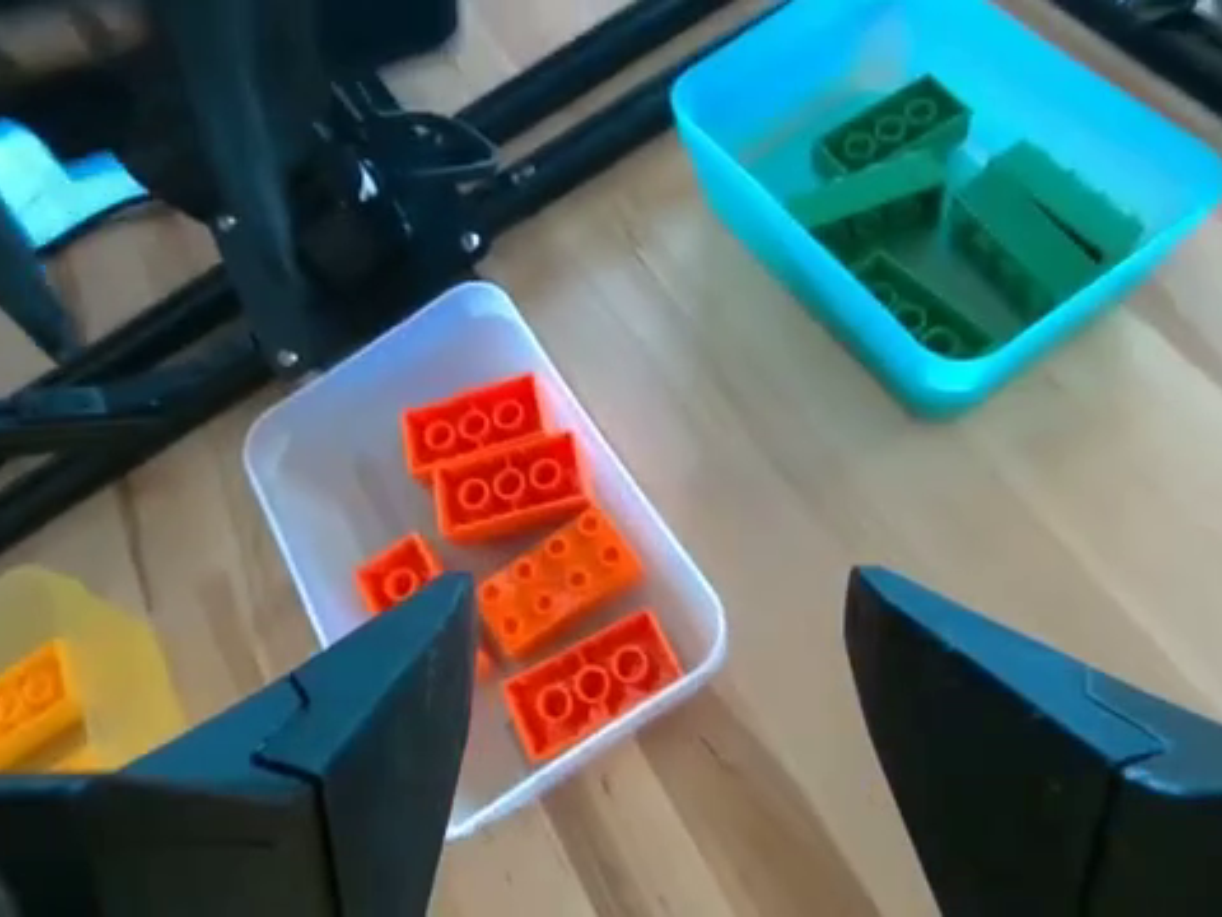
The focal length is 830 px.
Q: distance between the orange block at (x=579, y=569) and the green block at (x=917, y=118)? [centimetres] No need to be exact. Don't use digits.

twenty-five centimetres

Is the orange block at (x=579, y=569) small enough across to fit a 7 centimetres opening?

yes

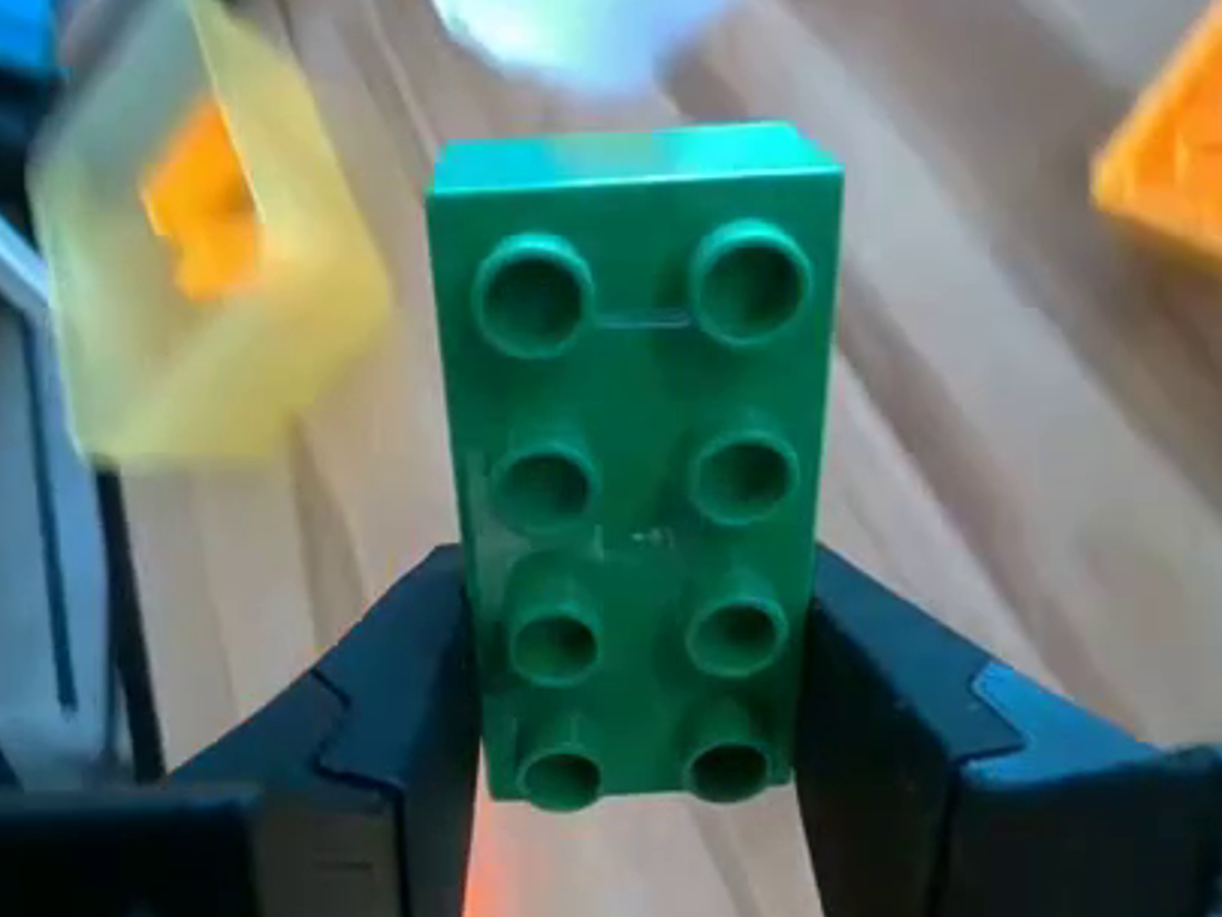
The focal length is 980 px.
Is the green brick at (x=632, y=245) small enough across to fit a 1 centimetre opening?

no

